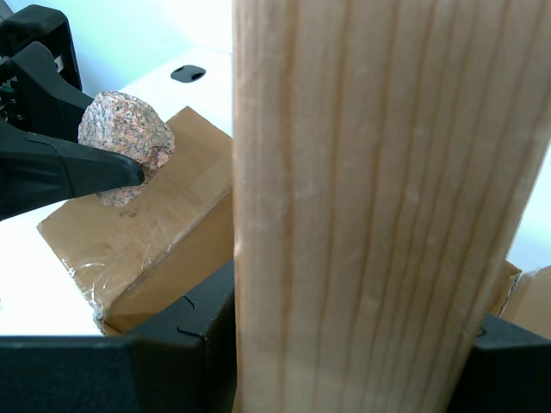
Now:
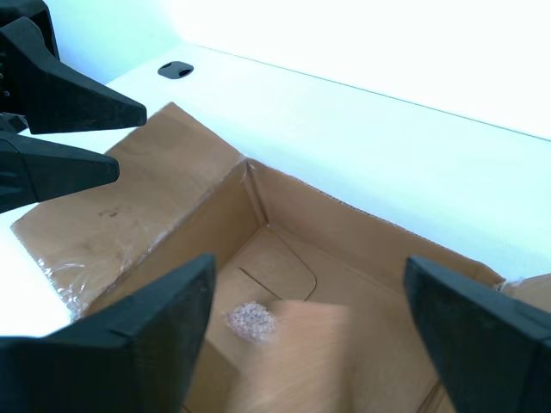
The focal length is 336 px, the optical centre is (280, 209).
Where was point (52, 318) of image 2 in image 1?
[73, 317]
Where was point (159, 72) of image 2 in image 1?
[172, 76]
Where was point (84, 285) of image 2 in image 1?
[106, 283]
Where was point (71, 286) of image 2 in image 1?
[94, 285]
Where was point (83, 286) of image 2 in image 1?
[105, 285]
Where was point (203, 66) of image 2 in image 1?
[215, 69]
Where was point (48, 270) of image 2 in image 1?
[72, 269]
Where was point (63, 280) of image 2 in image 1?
[86, 278]
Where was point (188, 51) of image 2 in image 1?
[198, 54]
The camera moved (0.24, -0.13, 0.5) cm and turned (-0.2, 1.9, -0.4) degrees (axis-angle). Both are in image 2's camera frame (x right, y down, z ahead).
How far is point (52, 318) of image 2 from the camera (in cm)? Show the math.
In image 1: (73, 317)
Lens distortion: small
Corrected for the turn = (73, 317) rotated by (0.2, -1.9, 0.4) degrees = (57, 316)
Parallax in x = 57 - 52 = 5 px, too small to triangulate
Depth by eye ≈ 37.2 cm
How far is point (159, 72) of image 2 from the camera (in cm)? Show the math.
In image 1: (172, 76)
Lens distortion: small
Corrected for the turn = (172, 76) rotated by (0.2, -1.9, 0.4) degrees = (160, 72)
Parallax in x = 160 - 159 = 1 px, too small to triangulate
Depth by eye ≈ 73.6 cm
